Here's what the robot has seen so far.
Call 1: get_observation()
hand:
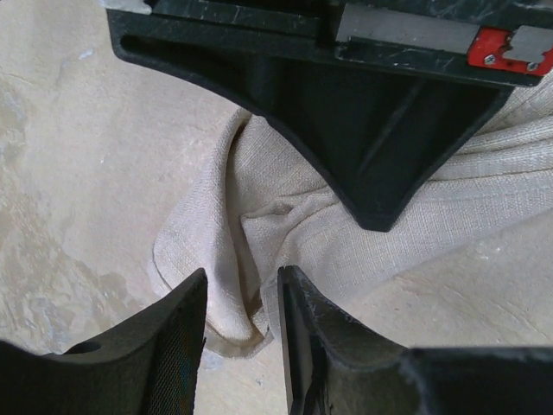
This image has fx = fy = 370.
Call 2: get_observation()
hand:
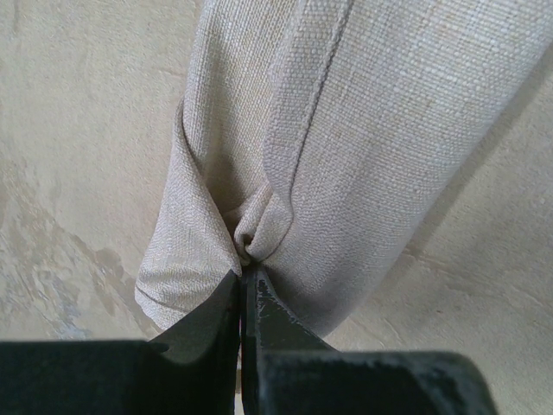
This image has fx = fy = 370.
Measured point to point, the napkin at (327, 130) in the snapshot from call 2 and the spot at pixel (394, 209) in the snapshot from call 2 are three centimetres apart.
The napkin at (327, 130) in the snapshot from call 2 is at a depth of twelve centimetres.
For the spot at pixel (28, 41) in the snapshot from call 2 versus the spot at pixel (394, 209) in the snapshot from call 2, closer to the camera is the spot at pixel (394, 209) in the snapshot from call 2.
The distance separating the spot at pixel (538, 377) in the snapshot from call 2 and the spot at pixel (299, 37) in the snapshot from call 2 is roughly fourteen centimetres.
